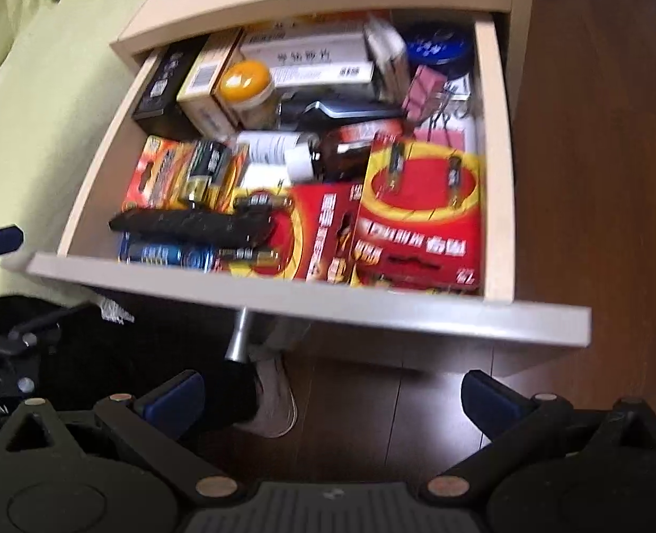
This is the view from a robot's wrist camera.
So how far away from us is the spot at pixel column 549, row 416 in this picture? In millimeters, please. 75 mm
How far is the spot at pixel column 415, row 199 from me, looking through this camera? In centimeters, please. 25.0 cm
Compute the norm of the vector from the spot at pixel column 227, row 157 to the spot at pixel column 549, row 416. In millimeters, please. 306 mm
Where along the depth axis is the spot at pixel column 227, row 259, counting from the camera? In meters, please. 0.283 m
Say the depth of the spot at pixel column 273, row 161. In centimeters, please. 32.6 cm
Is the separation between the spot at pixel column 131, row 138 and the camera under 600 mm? Yes
